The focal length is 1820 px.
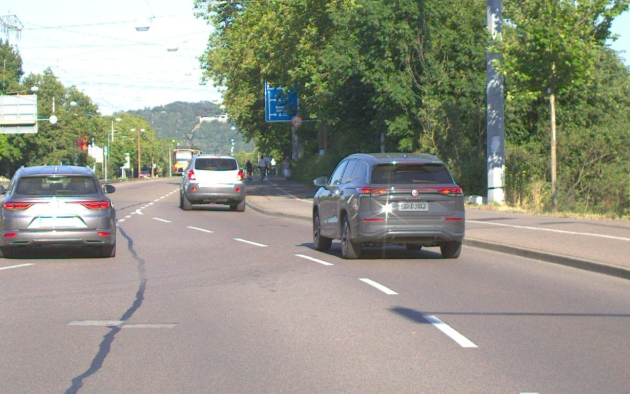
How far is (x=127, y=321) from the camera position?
17436 mm

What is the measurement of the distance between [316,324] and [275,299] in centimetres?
286

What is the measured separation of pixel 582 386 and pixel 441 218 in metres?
14.4

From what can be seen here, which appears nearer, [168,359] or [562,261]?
[168,359]

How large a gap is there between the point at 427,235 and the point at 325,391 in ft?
48.5

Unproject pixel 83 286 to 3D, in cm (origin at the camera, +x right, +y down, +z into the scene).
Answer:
(-281, 108, 2208)

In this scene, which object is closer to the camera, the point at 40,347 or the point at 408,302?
the point at 40,347

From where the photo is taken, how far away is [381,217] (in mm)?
26831

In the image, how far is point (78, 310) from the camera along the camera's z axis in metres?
18.7

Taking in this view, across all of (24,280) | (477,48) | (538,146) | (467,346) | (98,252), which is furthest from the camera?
(477,48)

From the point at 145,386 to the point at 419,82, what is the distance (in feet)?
155

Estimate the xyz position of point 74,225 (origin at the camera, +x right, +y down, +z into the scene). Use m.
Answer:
(-3.55, 0.42, 26.84)

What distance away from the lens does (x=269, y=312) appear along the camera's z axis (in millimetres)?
18522

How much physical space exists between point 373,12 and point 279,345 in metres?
44.5

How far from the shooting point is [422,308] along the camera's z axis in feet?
61.8

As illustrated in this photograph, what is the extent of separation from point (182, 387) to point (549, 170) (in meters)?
43.0

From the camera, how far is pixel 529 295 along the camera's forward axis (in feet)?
66.8

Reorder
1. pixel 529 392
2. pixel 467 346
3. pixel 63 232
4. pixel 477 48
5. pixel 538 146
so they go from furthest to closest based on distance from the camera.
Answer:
pixel 477 48, pixel 538 146, pixel 63 232, pixel 467 346, pixel 529 392

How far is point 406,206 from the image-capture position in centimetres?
2740

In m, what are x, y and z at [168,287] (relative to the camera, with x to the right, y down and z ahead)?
(-1.78, 1.09, 22.13)

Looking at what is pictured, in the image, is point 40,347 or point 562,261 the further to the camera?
point 562,261

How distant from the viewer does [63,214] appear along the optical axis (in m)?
27.0

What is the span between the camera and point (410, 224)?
26942 millimetres
